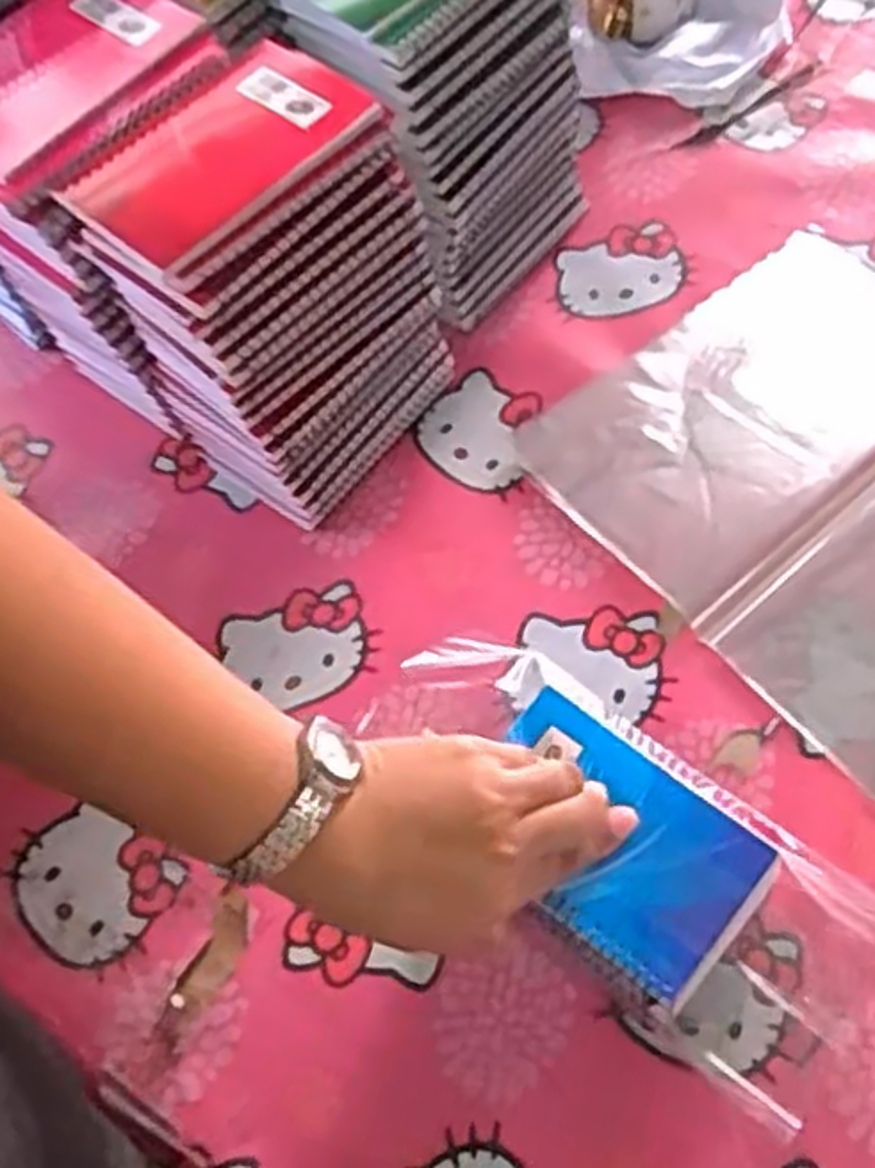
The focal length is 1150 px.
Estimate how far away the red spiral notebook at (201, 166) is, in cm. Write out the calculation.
Edges: (123, 262), (334, 69)
Real span ≈ 13.3 cm
Span in pixels = √((334 - 123)² + (262 - 69)²) = 286 px
Distance from the camera = focal length · real span / span in pixels = 1150 · 13.3 / 286 = 53.5 cm
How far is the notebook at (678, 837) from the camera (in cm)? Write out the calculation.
Edges: (508, 732), (743, 928)
Real span ≈ 13.7 cm
Span in pixels = √((743 - 508)² + (928 - 732)²) = 306 px
Distance from the camera = focal length · real span / span in pixels = 1150 · 13.7 / 306 = 51.5 cm
